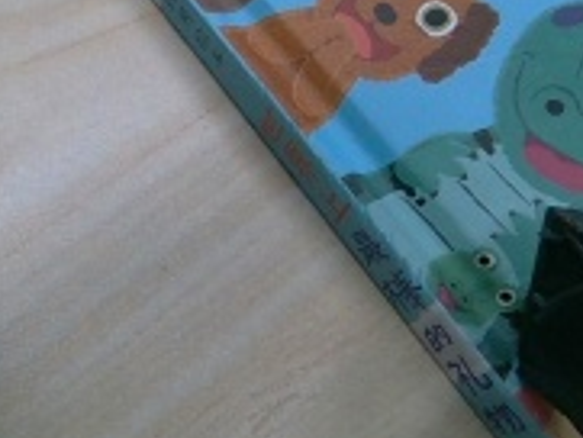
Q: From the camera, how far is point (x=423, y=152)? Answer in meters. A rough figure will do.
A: Around 0.11m.
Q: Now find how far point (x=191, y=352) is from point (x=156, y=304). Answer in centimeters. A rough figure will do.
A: Best guess: 1cm.
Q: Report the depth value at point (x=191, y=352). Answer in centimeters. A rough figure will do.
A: Maybe 11cm.
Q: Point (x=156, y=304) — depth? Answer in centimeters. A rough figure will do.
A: The depth is 11cm.
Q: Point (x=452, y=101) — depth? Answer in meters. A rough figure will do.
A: Depth: 0.12m.
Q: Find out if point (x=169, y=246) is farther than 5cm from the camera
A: Yep.
